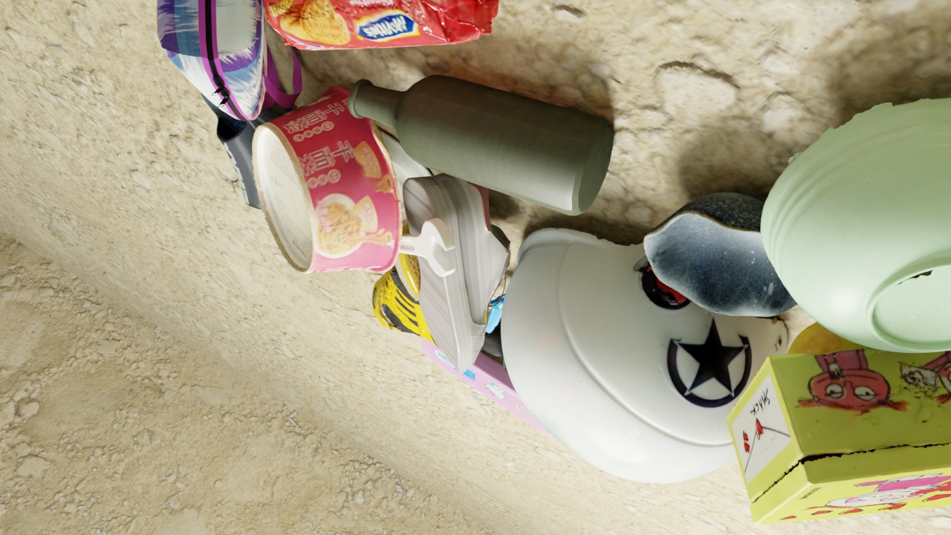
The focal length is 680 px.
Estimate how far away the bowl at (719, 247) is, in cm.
48.1
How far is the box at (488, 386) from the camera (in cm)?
93.3
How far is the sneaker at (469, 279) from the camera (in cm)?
65.5
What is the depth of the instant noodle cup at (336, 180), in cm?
62.6
